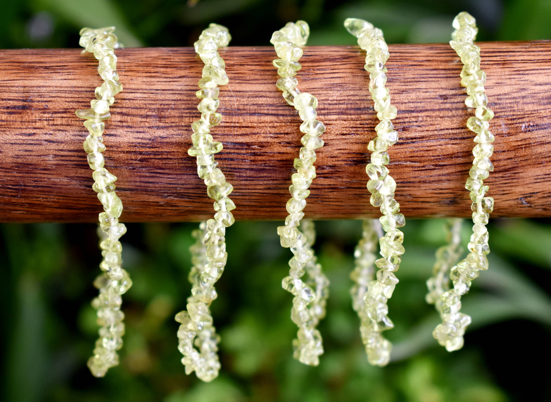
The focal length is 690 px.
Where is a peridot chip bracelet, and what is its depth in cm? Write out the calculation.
Position in the image: (209, 230)
Edge pixels: (200, 376), (214, 23)
Size in pixels = sqrt((214 - 200)^2 + (376 - 23)^2) = 353 px
True size ≈ 7.3 cm
Depth = focal length * true size / size in pixels = 690 * 7.3 / 353 = 14.3 cm
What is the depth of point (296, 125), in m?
0.136
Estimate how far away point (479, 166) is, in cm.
13.5
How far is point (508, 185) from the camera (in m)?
0.142
